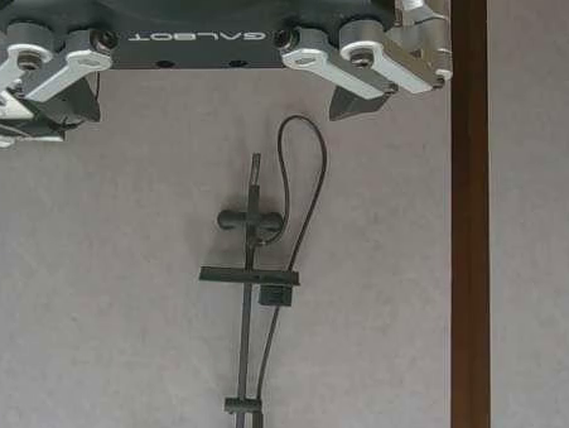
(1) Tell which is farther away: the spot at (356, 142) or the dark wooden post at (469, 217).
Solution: Probably the spot at (356, 142).
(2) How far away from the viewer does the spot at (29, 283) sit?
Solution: It's about 4.6 feet away.
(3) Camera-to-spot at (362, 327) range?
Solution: Around 4.9 feet.
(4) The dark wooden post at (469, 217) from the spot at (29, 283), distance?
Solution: Approximately 4.0 feet.
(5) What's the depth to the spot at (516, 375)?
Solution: The camera is 5.1 feet from the spot at (516, 375).
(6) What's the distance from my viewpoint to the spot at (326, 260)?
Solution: The depth is 5.0 feet.
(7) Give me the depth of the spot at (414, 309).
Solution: Its depth is about 5.0 feet.
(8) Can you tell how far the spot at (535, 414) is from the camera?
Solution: 5.0 feet or so.
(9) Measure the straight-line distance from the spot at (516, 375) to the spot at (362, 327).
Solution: Looks like 1.6 feet.
